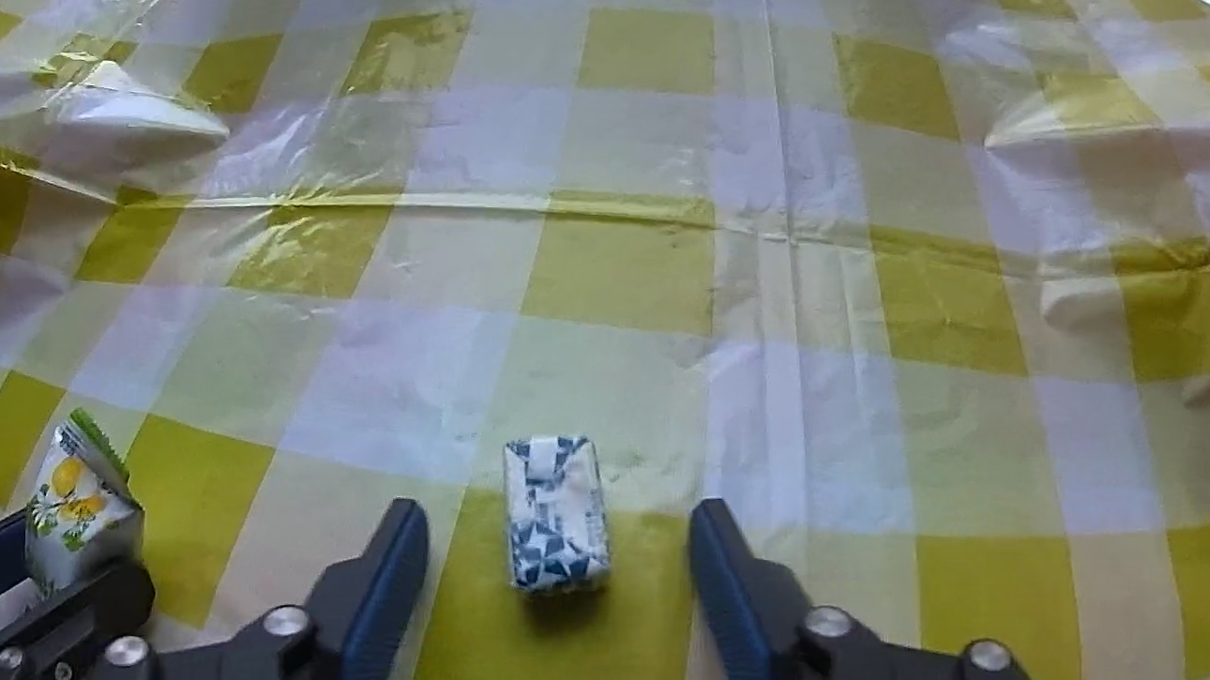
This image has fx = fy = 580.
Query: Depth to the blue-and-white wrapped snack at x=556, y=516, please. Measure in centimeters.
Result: Estimated at 11.5 centimeters.
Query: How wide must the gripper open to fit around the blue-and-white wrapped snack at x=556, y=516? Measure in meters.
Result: 0.020 meters wide.
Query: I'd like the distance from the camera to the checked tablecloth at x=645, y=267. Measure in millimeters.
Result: Roughly 173 millimeters from the viewpoint.
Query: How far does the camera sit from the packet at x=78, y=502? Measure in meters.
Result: It's roughly 0.103 meters from the lens.
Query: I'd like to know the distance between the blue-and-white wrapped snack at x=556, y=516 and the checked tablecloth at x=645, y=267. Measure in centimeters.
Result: The distance is about 8.9 centimeters.
